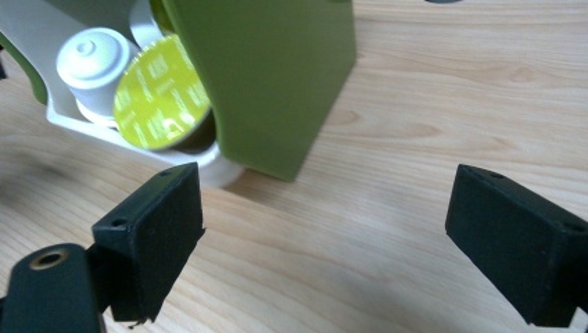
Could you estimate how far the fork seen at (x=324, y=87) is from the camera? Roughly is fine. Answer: I don't see the fork anywhere in the frame.
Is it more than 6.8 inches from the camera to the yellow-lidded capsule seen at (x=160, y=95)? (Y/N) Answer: N
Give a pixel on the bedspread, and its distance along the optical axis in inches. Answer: I can't tell, because I don't see any bedspread.
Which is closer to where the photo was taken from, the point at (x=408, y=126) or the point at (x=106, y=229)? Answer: That's the point at (x=106, y=229).
